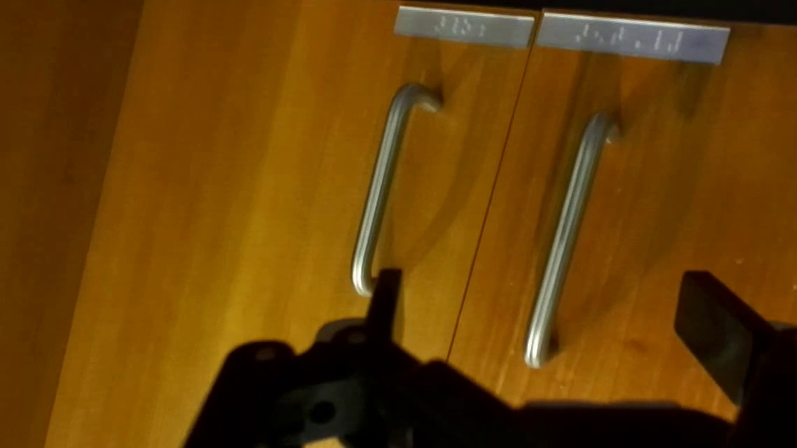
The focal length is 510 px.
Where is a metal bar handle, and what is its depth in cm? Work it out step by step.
Position in the image: (570, 236)
Edge pixels: (534, 368), (604, 113)
Size in pixels = √((604 − 534)² + (368 − 113)²) = 264 px
True size ≈ 10.0 cm
Distance = focal length × true size / size in pixels = 510 × 10.0 / 264 = 19.3 cm
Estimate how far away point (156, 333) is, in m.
0.340
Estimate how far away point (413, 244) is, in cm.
25.7
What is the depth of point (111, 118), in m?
0.369
